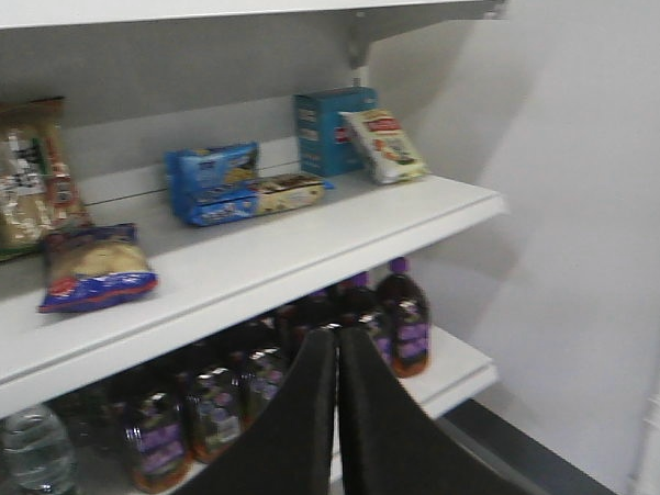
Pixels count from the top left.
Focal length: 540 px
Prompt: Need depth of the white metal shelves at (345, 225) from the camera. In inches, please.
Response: 29 inches

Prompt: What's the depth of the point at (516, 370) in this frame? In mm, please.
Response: 1128 millimeters

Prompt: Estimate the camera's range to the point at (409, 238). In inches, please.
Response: 30 inches

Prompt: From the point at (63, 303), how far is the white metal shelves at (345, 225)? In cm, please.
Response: 36 centimeters

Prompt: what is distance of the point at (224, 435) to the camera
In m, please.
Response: 0.72 meters

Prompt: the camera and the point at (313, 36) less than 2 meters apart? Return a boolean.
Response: true

